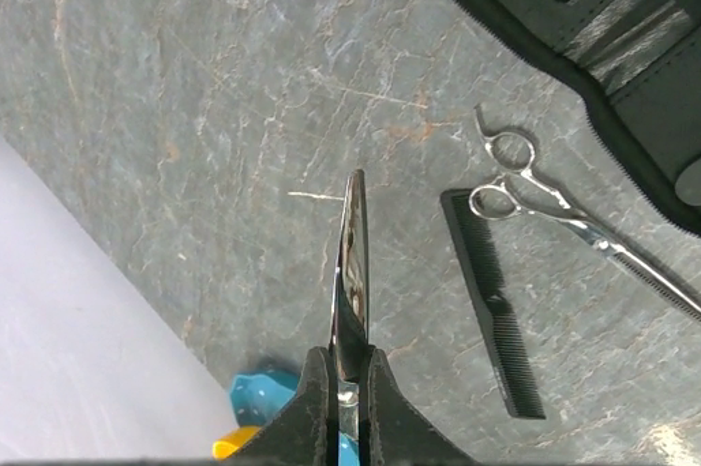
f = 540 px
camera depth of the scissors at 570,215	29.0 cm.
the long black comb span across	2.3 cm.
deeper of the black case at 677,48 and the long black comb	The long black comb.
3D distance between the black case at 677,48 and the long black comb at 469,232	14.6 cm.
